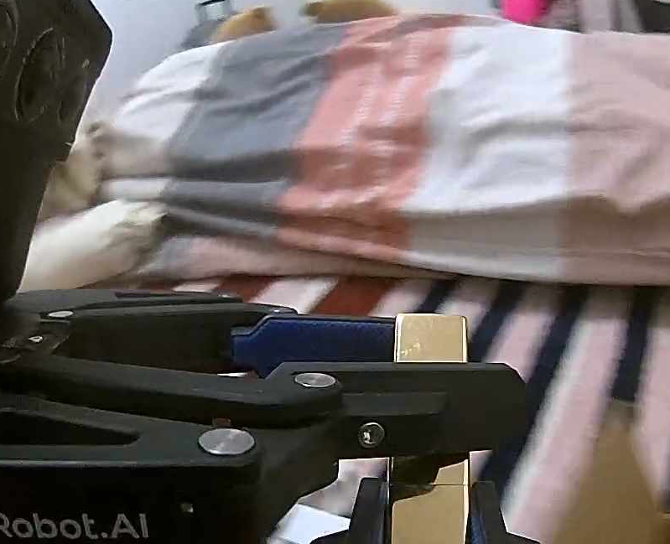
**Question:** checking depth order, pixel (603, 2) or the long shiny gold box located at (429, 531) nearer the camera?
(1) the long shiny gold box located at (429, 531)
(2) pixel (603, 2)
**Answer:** 1

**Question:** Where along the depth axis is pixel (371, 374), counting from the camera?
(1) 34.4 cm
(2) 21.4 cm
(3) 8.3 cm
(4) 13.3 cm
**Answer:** 3

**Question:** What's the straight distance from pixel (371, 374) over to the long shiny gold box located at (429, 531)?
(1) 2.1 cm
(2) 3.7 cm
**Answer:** 2

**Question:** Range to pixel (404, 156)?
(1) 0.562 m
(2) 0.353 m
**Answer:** 1

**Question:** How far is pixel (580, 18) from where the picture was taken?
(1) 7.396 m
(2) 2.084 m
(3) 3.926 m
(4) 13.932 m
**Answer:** 2

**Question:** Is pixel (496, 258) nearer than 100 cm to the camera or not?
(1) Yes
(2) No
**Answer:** 1

